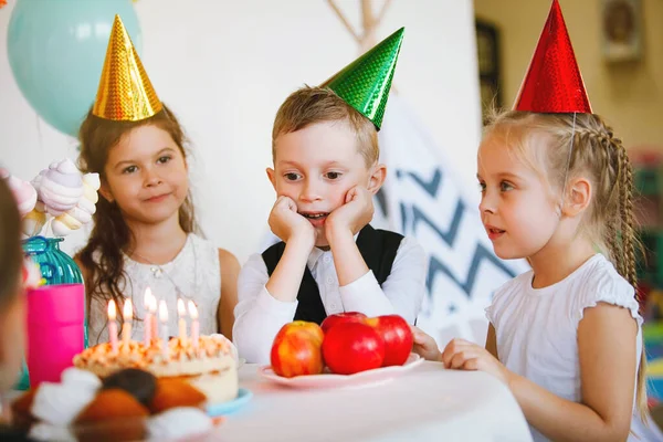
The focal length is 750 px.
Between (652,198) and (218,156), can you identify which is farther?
(652,198)

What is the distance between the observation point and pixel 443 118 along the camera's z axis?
3.08 meters

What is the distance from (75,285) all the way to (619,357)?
80 cm

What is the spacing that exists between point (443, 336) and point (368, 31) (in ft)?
3.80

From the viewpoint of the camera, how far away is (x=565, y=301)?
4.09 ft

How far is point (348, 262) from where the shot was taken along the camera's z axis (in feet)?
4.63

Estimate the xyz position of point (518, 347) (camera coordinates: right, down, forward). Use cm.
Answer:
(33, 22, 132)

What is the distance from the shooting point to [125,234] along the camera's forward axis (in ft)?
6.79

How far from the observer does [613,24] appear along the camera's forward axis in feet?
21.1

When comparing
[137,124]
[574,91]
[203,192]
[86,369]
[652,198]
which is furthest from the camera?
[652,198]

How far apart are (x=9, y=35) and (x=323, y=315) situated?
1.32 meters

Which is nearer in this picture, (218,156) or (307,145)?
(307,145)

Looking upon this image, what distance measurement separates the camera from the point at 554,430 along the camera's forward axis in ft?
3.63

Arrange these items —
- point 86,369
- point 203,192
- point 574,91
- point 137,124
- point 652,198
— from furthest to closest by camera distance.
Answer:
point 652,198 → point 203,192 → point 137,124 → point 574,91 → point 86,369

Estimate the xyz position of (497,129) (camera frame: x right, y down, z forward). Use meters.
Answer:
(0.30, -0.17, 1.37)

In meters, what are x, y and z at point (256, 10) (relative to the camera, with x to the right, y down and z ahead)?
(-0.27, -0.76, 2.72)

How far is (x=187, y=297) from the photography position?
2.03 meters

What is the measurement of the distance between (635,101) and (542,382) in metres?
5.80

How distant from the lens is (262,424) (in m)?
0.77

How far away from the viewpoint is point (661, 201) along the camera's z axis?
5.99 m

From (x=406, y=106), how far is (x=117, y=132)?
3.62 feet

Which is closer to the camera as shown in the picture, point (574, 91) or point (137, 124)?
point (574, 91)

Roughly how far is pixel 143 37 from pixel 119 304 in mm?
999
